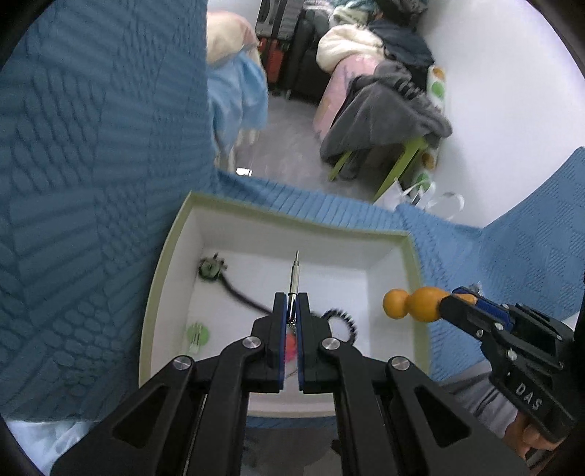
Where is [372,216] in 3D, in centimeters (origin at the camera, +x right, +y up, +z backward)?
(14.8, 4.4, -38.1)

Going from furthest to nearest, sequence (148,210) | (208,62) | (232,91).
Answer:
(232,91) → (208,62) → (148,210)

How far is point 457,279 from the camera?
0.373m

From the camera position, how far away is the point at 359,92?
2.328 ft

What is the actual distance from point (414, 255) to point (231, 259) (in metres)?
0.219

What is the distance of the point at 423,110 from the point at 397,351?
0.753 m

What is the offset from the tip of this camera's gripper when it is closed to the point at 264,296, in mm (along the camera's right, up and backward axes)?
(-29, -32, -140)

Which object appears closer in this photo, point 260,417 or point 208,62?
point 260,417

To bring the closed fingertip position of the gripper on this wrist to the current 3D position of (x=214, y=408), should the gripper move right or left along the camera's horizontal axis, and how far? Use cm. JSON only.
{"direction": "left", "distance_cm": 1.9}

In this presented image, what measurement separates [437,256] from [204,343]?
1.422 ft

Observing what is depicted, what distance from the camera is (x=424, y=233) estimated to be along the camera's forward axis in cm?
39.9

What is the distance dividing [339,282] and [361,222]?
0.125 metres

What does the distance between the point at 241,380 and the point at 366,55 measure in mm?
1173

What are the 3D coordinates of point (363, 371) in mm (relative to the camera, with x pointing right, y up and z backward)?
(24, -42, -62)

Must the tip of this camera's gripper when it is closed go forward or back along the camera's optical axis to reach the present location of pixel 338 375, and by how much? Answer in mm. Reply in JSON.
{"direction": "back", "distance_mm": 67}

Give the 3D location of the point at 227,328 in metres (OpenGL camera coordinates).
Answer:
(-0.070, -0.100, -0.240)

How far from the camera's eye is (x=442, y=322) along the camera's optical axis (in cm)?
30.7

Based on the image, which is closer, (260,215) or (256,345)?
(256,345)

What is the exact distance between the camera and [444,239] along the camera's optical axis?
421 millimetres

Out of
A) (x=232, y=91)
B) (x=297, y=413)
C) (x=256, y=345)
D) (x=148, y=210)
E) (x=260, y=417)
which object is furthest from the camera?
(x=232, y=91)

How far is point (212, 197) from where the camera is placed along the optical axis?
199 mm

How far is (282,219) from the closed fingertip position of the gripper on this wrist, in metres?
0.099

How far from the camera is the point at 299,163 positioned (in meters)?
1.036

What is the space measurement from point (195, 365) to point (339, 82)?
1.192 metres

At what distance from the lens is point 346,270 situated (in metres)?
0.308

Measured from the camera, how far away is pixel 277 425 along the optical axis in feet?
0.633

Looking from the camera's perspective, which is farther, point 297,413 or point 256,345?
point 297,413
